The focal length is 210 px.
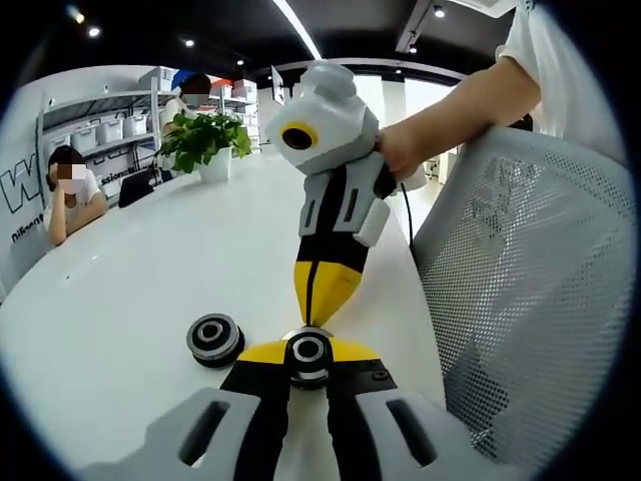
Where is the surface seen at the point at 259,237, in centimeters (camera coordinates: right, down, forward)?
(-8.3, -1.0, 30.0)

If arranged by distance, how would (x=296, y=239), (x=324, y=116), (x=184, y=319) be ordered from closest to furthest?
(x=324, y=116) < (x=184, y=319) < (x=296, y=239)

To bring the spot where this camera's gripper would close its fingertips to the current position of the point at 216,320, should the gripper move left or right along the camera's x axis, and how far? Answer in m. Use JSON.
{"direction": "left", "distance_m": 0.080}

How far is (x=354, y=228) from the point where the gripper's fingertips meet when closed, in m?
0.07

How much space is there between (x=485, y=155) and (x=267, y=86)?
634.3 cm

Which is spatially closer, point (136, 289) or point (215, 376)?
point (215, 376)

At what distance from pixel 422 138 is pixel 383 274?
0.16 m

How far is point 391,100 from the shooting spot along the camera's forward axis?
4329mm

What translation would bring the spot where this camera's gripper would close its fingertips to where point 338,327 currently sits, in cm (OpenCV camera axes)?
(1.3, 0.7, 4.4)

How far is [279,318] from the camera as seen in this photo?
17.0cm

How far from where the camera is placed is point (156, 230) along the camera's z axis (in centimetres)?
35.8

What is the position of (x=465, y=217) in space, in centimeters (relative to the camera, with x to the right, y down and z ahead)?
(15.9, -2.9, 18.5)

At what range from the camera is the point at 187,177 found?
102.4 centimetres

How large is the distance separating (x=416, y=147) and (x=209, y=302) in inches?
10.63

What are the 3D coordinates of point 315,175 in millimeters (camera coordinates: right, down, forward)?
(-1, -64, 191)

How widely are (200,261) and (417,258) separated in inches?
11.10

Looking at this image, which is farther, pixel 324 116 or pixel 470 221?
pixel 470 221

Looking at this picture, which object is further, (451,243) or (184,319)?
(451,243)

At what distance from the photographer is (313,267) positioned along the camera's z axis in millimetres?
157

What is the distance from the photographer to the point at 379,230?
0.14 meters

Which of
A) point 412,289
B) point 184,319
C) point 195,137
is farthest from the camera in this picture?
point 195,137

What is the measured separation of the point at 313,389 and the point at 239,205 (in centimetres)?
41.0

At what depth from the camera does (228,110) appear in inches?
133.29

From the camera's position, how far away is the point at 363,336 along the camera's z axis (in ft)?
0.49

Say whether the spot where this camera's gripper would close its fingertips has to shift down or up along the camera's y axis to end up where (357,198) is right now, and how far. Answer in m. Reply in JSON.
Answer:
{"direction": "up", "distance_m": 0.090}

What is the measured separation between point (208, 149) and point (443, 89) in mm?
6251

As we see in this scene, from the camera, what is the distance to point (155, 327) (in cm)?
14.9
